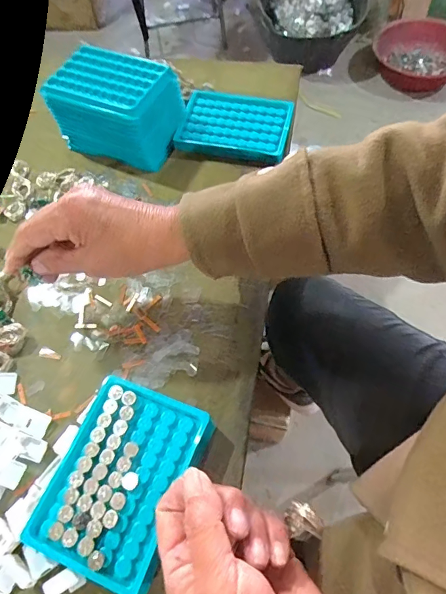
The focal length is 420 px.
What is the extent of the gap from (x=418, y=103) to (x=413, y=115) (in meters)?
0.04

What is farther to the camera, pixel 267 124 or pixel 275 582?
pixel 267 124

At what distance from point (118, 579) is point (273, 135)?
0.46m

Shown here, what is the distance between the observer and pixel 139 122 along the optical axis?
1.489ft

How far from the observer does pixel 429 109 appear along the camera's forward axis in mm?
1634

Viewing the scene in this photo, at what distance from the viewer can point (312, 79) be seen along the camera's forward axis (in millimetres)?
1730

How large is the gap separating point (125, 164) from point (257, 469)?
80.6 cm

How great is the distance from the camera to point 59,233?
30.2 cm

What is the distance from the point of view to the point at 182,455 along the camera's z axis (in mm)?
327

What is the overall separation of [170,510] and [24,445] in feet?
0.53

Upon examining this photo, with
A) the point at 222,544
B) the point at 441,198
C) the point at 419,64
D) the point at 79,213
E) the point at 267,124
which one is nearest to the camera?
the point at 222,544

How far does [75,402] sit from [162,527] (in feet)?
0.52

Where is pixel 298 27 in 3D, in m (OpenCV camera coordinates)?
(0.282, -1.003, 1.576)

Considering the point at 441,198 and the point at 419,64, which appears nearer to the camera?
the point at 441,198

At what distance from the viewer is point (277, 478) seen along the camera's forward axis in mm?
1027

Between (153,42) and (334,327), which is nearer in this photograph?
(334,327)

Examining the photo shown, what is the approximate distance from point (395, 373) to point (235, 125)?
0.34 metres

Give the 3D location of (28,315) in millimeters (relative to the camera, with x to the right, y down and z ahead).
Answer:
(-193, 19, 420)

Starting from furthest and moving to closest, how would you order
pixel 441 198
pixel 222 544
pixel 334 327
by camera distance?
1. pixel 334 327
2. pixel 441 198
3. pixel 222 544

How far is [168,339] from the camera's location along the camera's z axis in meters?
0.40

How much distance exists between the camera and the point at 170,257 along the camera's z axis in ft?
1.06

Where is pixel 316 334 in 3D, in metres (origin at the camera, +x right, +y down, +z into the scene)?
(0.103, 0.042, 0.466)

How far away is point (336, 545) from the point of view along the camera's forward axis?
0.40 meters
